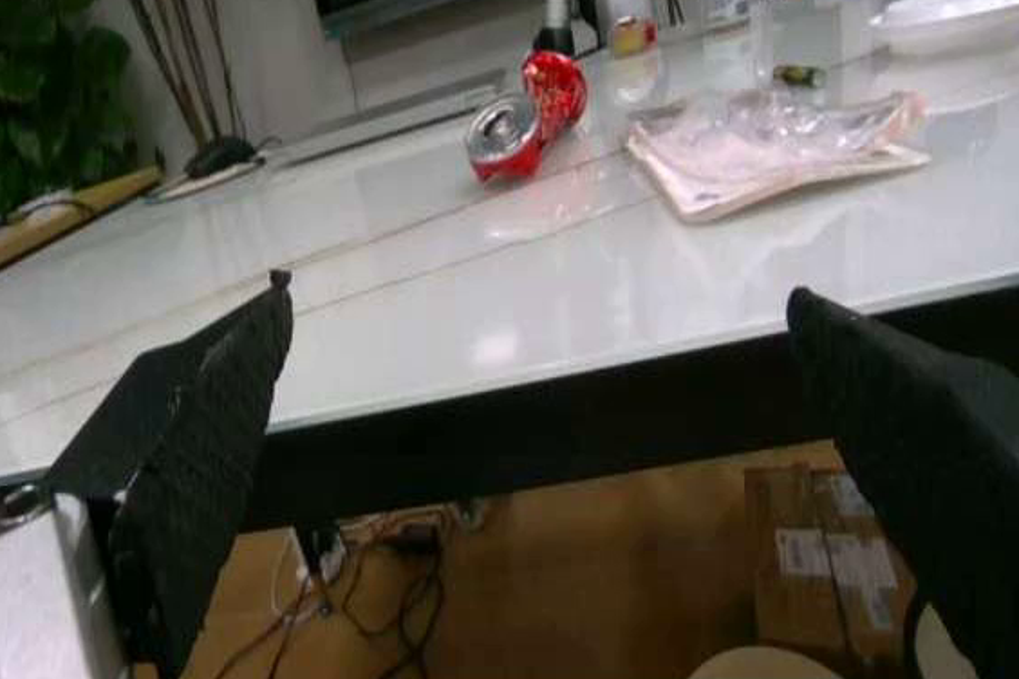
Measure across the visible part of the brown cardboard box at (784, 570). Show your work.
Actual size ≈ 10.1 cm
Opposite edges: (753, 574), (827, 566)
Size in pixels = √((827 - 753)² + (574 - 566)²) = 74 px
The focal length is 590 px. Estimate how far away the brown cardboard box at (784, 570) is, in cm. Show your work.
Depth = focal length · actual size / size in pixels = 590 · 10.1 / 74 = 80.5 cm
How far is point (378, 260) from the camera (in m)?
0.35
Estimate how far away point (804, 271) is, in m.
0.21
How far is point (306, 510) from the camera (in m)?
0.24
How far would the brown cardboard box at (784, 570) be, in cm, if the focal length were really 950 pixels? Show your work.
Depth = focal length · actual size / size in pixels = 950 · 10.1 / 74 = 129.7 cm
